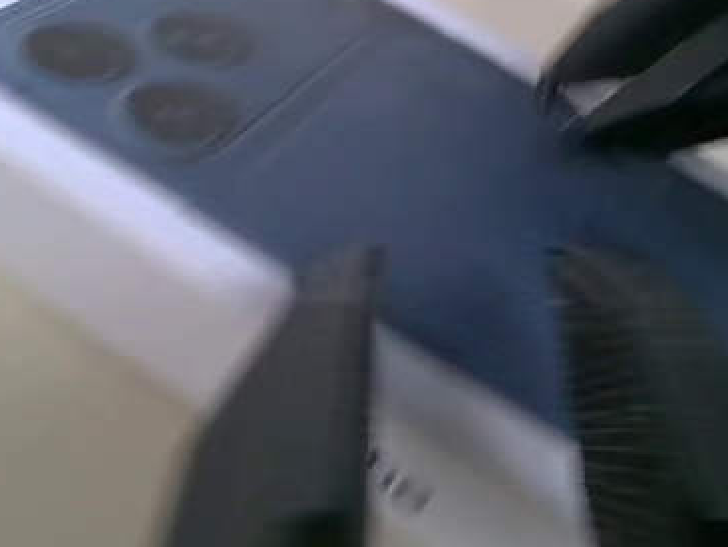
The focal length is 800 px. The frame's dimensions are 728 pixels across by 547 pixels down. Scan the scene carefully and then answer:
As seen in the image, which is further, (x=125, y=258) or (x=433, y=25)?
(x=433, y=25)

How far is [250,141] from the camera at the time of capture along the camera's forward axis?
118mm

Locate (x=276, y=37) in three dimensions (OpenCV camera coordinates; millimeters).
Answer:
(-15, -42, 137)

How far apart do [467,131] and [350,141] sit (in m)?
0.022

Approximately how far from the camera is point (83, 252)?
113mm

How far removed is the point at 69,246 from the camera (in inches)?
4.50

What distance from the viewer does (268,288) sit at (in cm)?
10.1

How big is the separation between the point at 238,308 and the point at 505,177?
52mm

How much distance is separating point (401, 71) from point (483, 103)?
0.052 feet

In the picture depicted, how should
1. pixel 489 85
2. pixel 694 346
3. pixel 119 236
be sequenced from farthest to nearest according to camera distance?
pixel 489 85 → pixel 119 236 → pixel 694 346

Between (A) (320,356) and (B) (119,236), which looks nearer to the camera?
(A) (320,356)

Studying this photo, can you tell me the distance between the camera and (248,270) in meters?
0.103

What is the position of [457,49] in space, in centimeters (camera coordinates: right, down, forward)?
(1.8, -4.4, 15.0)

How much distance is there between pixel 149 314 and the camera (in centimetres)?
11.5

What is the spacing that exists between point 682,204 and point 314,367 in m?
0.093

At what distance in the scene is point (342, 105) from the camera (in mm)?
129

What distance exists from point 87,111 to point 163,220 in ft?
0.073

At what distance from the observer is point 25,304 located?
125 millimetres

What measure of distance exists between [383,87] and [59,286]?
61 mm

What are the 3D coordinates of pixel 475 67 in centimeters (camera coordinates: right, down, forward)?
(2.1, -3.9, 14.8)

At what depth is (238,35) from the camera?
0.439ft

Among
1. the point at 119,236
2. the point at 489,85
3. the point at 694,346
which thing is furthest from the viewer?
the point at 489,85

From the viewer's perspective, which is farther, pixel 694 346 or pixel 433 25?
pixel 433 25
